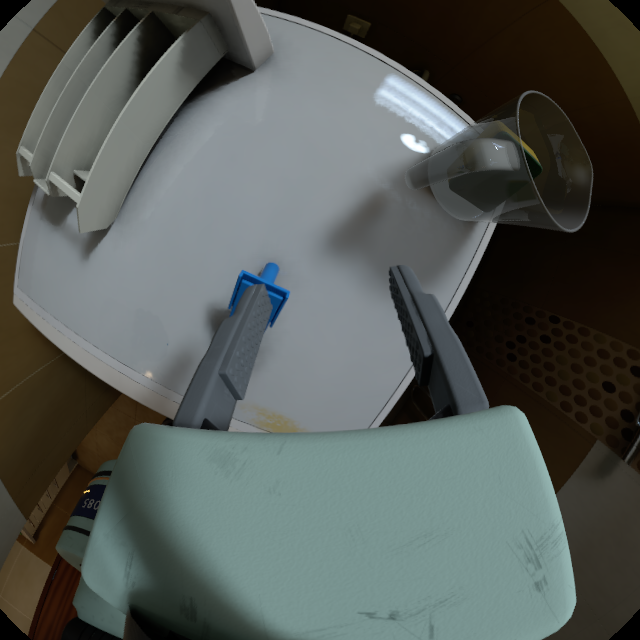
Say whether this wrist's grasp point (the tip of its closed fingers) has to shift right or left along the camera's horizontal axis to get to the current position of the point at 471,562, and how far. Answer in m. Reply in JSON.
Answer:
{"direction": "right", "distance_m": 0.015}

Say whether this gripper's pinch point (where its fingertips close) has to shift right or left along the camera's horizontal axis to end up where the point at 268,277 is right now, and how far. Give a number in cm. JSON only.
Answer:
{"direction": "left", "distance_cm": 5.0}

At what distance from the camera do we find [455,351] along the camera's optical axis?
0.07 metres

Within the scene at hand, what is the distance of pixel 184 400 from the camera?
0.07 metres

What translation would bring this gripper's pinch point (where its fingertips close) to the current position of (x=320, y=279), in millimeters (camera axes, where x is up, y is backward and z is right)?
(22, -129, -4)

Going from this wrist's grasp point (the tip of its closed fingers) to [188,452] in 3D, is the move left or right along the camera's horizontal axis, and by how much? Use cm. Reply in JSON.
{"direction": "left", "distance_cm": 2.9}

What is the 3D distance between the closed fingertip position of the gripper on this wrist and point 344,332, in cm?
15.4

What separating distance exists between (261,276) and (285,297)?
0.05m

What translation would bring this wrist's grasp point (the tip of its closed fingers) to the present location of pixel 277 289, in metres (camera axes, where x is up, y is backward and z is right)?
(0.003, -0.060, -0.036)

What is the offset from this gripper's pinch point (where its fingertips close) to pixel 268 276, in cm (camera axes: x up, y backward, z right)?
(1.9, -9.3, -5.0)

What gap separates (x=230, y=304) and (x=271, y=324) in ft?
0.12

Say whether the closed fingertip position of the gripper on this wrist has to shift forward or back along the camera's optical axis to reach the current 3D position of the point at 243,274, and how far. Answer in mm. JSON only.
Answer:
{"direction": "forward", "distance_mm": 53}

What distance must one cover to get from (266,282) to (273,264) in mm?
56

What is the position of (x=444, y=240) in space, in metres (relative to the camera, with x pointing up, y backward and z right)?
(0.092, -0.267, 0.144)

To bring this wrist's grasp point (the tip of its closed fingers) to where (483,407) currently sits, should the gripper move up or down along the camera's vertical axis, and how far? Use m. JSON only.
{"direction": "down", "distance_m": 0.041}

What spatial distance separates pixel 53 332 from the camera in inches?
8.89

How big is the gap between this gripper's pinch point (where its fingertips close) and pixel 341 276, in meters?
0.13

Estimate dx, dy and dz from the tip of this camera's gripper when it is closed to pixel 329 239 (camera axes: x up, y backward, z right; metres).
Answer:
(0.061, -0.118, 0.005)

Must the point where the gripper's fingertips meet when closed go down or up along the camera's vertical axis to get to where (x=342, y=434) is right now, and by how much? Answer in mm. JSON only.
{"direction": "down", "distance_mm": 39}

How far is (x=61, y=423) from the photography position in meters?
0.48
